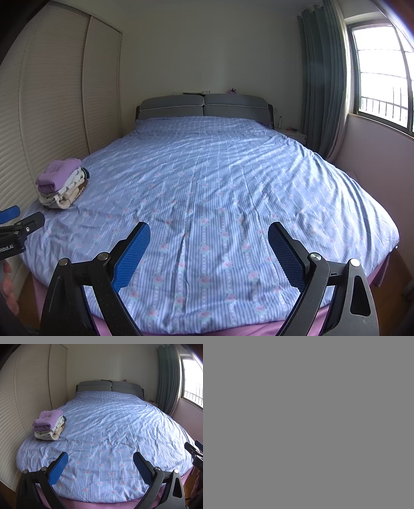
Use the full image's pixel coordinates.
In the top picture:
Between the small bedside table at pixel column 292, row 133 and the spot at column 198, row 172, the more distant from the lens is the small bedside table at pixel column 292, row 133.
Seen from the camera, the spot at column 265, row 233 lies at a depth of 0.4 meters.
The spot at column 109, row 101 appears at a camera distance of 1.8 meters.
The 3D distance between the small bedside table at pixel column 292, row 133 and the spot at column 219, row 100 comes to 1.2 meters.
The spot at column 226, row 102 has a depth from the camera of 1.9 meters.
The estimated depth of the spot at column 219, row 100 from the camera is 2.0 meters.
